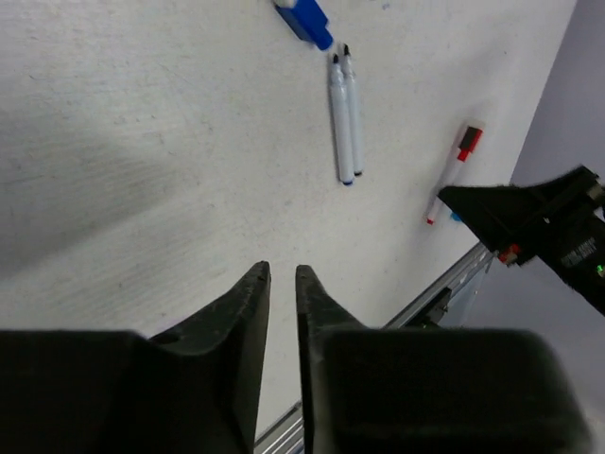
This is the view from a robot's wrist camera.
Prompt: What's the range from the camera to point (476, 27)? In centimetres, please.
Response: 30.8 cm from the camera.

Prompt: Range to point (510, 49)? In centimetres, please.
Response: 38.0 cm or so.

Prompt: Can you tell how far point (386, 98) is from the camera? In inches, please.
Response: 10.1 in, roughly.

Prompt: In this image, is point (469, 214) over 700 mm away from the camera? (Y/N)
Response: N

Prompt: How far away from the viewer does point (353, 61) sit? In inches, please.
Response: 8.6 in.

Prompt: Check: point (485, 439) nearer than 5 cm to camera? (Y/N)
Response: Y

